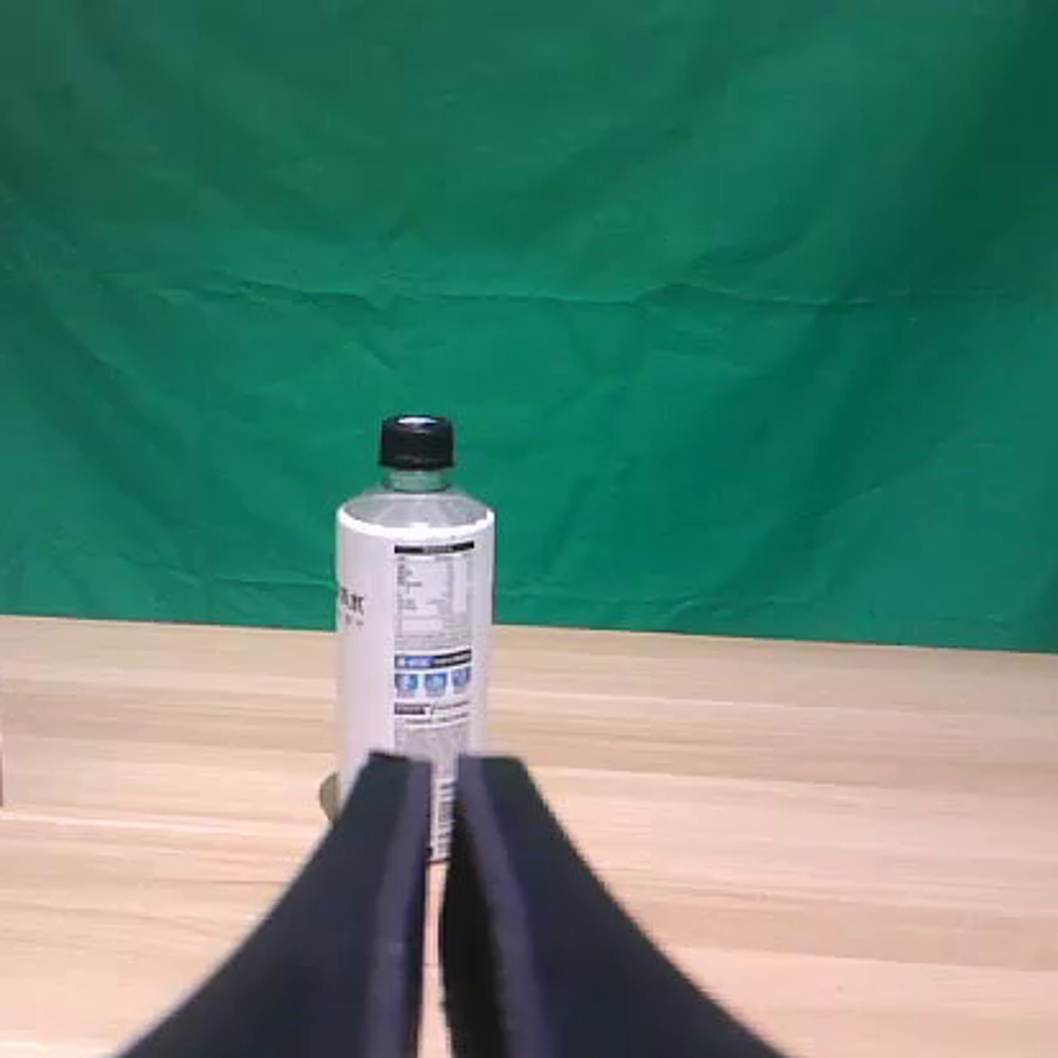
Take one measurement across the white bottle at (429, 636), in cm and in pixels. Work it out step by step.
True size ≈ 6.3 cm
Edges: (339, 636), (490, 636)
Size in the image = 490 - 339 = 151 px
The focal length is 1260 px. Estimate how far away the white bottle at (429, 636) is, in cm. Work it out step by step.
Distance = focal length · true size / size in the image = 1260 · 6.3 / 151 = 52.6 cm
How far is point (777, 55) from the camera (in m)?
0.938
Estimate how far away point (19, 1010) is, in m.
0.452
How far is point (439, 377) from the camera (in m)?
1.038
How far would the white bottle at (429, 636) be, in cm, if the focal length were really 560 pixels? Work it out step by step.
Distance = focal length · true size / size in the image = 560 · 6.3 / 151 = 23.4 cm
